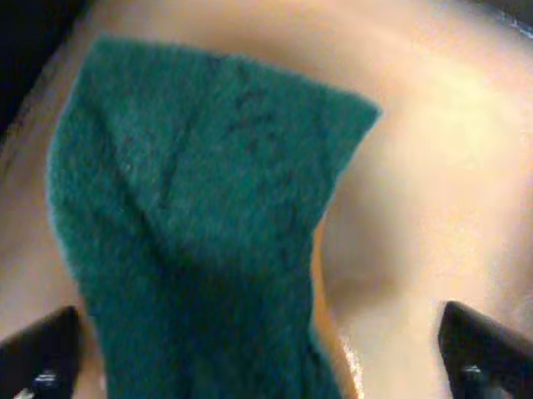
How far must I push the gripper forward so the fingertips line up with the green sponge? Roughly is fine. Use a full sentence.
=> The gripper's remaining advance to be level with the green sponge is 3 cm.
so is the green sponge left of the tool tip or what
(Y/N)
=> Y.
vertical gripper-frame offset to the green sponge? Roughly is fine. Use a full sentence.
=> The up/down offset of the green sponge from the tool axis, in the tool frame, is 4 cm up.
